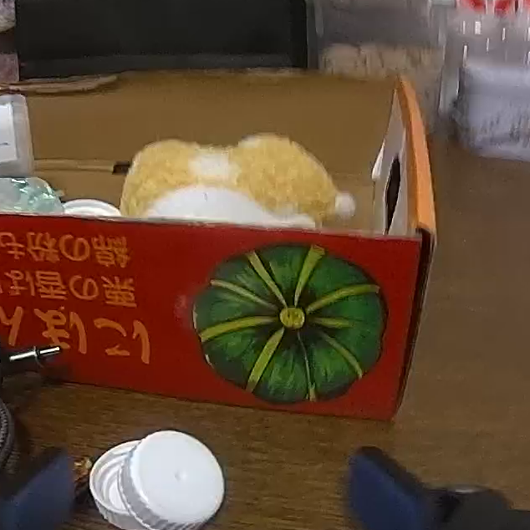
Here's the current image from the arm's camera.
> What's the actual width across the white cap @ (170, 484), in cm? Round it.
About 3 cm
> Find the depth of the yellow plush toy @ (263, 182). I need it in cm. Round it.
About 27 cm
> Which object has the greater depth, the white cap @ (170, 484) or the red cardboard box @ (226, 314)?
The red cardboard box
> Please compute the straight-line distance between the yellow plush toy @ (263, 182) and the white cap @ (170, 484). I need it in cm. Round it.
About 15 cm
